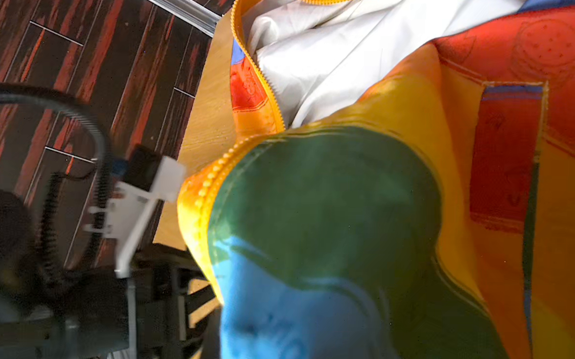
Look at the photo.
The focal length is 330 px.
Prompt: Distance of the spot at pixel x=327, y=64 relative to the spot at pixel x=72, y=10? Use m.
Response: ~0.676 m.

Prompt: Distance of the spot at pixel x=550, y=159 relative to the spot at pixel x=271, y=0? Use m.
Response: ~0.293 m.

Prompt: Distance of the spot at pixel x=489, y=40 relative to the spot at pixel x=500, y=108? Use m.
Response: ~0.037 m.

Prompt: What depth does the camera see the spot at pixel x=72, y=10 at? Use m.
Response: ~0.640 m.

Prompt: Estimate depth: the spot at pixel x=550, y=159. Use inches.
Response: ~6.7 in.

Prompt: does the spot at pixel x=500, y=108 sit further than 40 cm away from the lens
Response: Nope.

